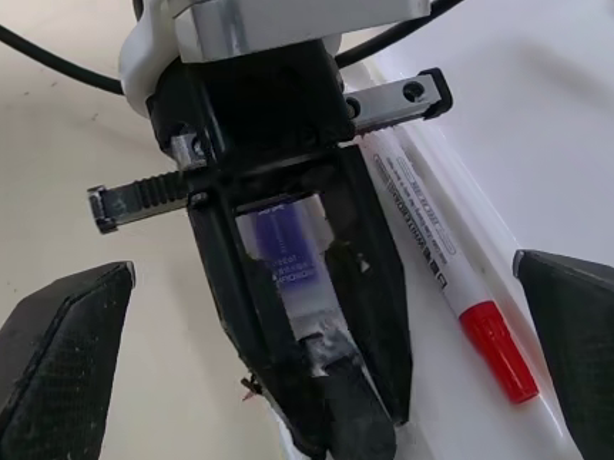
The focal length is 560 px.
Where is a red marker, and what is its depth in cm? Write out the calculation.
Location: (465, 288)
Endpoints: (435, 275), (465, 258)
Span in the image = √((465 − 435)² + (275 − 258)²) = 34 px
Real span ≈ 1.2 cm
Depth = focal length × real span ÷ span in the image = 560 × 1.2 ÷ 34 = 19.8 cm
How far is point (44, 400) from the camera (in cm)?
6.6
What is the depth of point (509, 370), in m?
0.170
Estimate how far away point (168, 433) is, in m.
0.175
